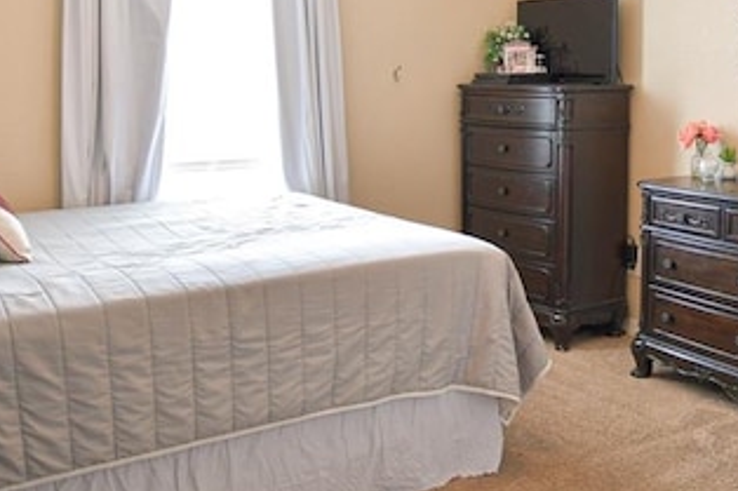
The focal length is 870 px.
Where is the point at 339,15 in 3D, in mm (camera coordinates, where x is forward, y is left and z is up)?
(4402, 145, 1167)

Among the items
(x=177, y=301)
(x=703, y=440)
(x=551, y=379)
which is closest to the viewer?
(x=177, y=301)

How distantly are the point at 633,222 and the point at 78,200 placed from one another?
2.65 meters

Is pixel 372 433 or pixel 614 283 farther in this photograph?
pixel 614 283

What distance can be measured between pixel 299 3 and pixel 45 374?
249cm

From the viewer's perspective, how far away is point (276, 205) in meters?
3.68

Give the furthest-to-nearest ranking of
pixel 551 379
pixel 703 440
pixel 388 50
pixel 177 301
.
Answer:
pixel 388 50 > pixel 551 379 > pixel 703 440 > pixel 177 301

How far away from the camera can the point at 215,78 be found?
4254 mm

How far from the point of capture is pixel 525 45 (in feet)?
15.0

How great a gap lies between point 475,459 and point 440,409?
0.22 m

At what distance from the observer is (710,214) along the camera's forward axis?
3.39 meters

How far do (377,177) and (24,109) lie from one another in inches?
67.0

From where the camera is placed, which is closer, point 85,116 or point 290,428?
point 290,428

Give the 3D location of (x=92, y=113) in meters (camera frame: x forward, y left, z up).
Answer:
(3.91, 1.17, 0.57)

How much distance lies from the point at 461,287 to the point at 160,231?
1.12 meters

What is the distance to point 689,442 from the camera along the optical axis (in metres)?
3.13

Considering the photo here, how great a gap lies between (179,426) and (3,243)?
0.81 m

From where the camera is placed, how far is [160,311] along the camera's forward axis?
2409 mm

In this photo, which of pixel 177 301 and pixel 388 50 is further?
pixel 388 50

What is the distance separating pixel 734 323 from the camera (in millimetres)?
3337

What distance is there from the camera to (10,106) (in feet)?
12.5

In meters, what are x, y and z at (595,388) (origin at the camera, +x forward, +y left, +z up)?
(3.70, -0.97, -0.61)

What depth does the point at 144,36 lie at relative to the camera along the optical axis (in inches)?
156
